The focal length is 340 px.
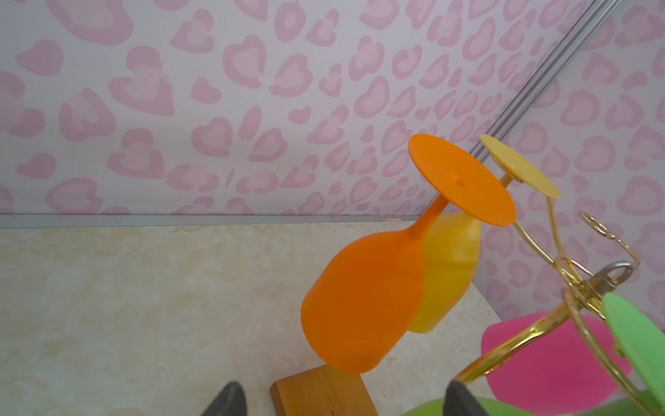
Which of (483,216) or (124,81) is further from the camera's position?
(124,81)

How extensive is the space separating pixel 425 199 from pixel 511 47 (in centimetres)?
38.6

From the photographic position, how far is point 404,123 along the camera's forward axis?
65.8 centimetres

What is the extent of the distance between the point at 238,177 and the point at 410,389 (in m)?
0.404

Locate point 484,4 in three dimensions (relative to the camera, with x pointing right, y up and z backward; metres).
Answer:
(0.252, 0.314, -0.555)

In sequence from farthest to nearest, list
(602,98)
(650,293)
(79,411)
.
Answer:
(602,98)
(650,293)
(79,411)

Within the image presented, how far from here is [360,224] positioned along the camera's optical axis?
2.445 ft

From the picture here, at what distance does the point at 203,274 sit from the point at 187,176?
0.450ft

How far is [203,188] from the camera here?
1.755ft

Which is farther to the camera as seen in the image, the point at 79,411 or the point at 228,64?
the point at 228,64

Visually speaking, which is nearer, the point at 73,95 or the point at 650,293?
the point at 73,95

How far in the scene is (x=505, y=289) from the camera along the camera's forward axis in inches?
32.47

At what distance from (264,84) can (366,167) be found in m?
0.295

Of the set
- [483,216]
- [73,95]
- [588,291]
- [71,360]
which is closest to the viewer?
[483,216]

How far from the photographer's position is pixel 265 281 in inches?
20.21

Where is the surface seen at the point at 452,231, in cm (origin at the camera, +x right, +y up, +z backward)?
(10.6, -1.9, -29.9)

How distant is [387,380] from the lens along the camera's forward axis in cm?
50.0

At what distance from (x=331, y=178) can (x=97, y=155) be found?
37.3 cm

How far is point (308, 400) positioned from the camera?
15.69 inches

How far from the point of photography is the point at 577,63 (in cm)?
71.4

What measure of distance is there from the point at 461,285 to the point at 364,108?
365 mm

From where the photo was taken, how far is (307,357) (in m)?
0.460

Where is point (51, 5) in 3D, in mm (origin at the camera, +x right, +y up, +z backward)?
(-253, 170, -314)
